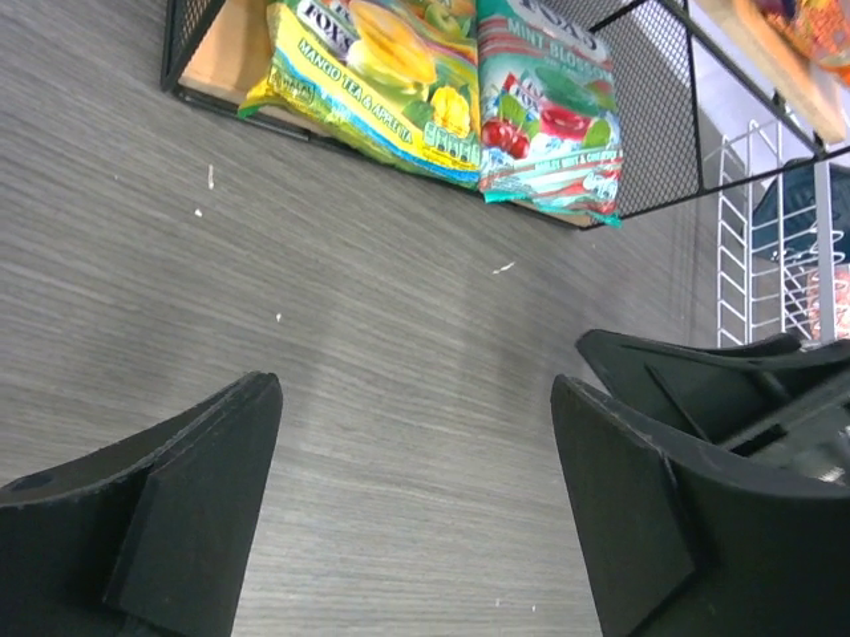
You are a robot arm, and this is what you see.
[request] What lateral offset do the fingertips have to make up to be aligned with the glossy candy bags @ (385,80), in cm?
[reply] 1.4 cm left, more or less.
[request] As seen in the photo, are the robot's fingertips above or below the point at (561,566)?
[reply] In the photo, the robot's fingertips are above the point at (561,566).
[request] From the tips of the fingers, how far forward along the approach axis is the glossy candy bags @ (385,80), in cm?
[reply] Something like 15.3 cm.
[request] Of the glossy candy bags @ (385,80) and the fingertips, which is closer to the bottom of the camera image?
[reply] The fingertips are nearer the bottom of the camera image than the glossy candy bags @ (385,80).
